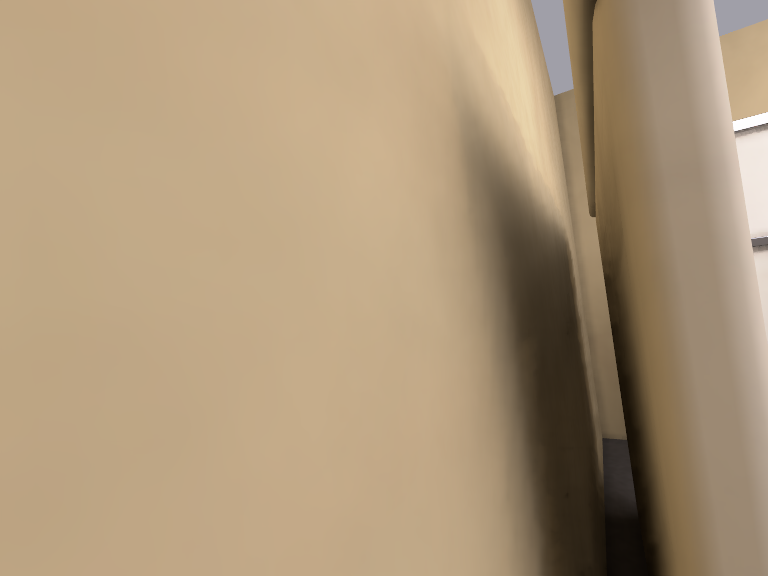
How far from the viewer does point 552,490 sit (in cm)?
54.0

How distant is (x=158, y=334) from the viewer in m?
0.091

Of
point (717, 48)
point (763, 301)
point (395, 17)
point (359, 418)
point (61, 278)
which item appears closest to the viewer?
point (61, 278)

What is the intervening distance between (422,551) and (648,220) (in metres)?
0.288

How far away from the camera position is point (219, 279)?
10.7cm

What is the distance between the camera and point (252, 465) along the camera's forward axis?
0.109 m

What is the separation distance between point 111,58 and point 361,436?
15.0 cm

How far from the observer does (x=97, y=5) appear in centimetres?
8.8

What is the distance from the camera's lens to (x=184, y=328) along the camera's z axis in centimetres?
9.7

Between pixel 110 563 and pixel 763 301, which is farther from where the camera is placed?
pixel 763 301

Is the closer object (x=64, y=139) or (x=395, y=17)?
(x=64, y=139)

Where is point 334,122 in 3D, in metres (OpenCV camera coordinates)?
(-0.023, -0.077, 0.169)

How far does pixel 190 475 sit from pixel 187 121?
97mm

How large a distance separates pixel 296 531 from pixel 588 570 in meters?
0.998

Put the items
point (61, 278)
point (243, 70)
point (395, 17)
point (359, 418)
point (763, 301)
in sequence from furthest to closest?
point (763, 301) → point (395, 17) → point (359, 418) → point (243, 70) → point (61, 278)

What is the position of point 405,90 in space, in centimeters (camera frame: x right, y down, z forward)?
(1.5, -13.4, 24.6)

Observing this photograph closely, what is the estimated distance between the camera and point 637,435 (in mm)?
581

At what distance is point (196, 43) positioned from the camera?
11.0 cm

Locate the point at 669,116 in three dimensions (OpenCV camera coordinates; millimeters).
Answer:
(218, -131, 276)

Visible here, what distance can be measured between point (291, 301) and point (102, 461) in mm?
68

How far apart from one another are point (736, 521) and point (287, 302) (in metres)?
0.363

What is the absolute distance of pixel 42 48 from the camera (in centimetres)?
7.8

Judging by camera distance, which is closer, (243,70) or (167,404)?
(167,404)
